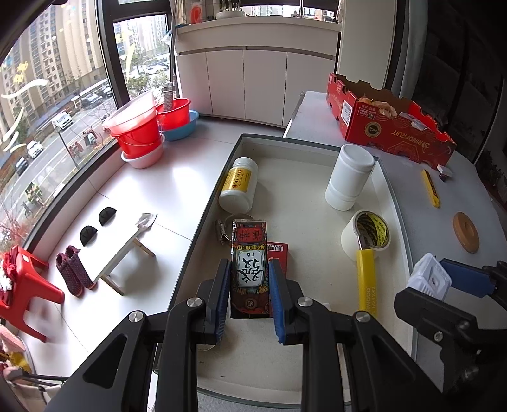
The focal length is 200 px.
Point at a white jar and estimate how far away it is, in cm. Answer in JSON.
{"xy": [238, 190], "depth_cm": 18.6}
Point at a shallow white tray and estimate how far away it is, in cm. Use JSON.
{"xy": [249, 368], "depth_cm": 12.0}
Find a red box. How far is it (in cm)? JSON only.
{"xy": [363, 126], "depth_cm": 27.9}
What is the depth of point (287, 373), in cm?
11.6
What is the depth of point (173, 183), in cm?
102.8
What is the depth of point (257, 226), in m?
0.132
